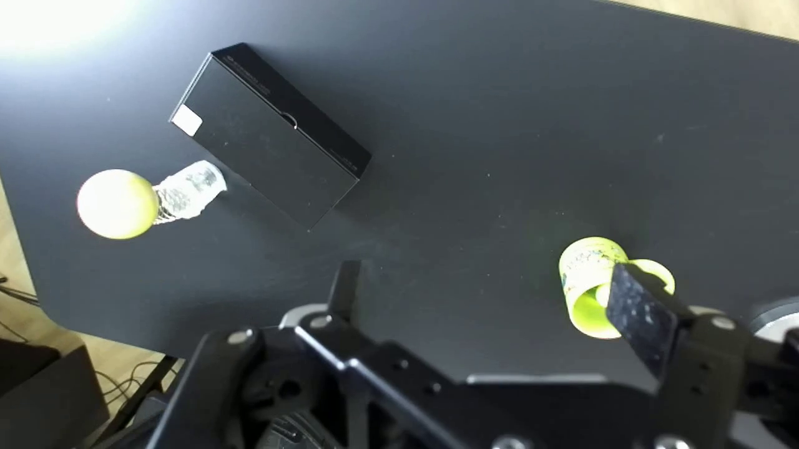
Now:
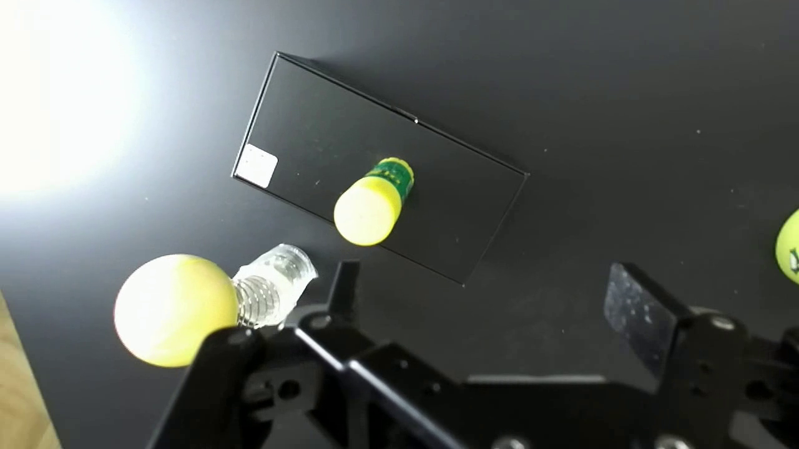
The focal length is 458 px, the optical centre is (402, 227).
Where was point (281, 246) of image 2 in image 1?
[200, 162]
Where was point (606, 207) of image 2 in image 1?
[423, 202]
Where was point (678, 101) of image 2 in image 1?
[480, 151]
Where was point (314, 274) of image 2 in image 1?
[224, 187]
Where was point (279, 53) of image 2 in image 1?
[213, 55]
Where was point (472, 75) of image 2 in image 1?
[355, 92]
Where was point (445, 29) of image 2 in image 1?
[342, 55]
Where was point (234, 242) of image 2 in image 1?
[170, 149]
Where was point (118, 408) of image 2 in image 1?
[69, 234]
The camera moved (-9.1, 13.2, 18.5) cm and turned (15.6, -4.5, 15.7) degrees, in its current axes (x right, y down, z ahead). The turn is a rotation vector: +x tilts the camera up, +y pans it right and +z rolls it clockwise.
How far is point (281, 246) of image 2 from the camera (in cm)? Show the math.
In image 1: (200, 162)
Lens distortion: small
With the camera's turn undone = (200, 162) rotated by (-15.6, 4.5, -15.7) degrees = (246, 338)
Shift in y = 338 − 246 = 92 px
Pixels from centre = 338 − 227 = 111 px
Depth = (focal length × move down − pixels from centre × move ahead) ÷ shift = (458 × 13.2 − 111 × 18.5) ÷ 92 = (6045.6 − 2053.5) ÷ 92 = 3992.1 ÷ 92 = 43.4 cm
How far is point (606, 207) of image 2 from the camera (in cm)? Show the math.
In image 1: (423, 202)
Lens distortion: small
With the camera's turn undone = (423, 202) rotated by (-15.6, 4.5, -15.7) degrees = (469, 317)
Shift in x = 469 − 606 = -137 px
Pixels from centre = 469 − 402 = 67 px
Depth = (focal length × move right − pixels from centre × move ahead) ÷ shift = (458 × (-9.1) − 67 × 18.5) ÷ (-137) = (-4167.8 − 1239.5) ÷ (-137) = -5407.3 ÷ (-137) = 39.5 cm
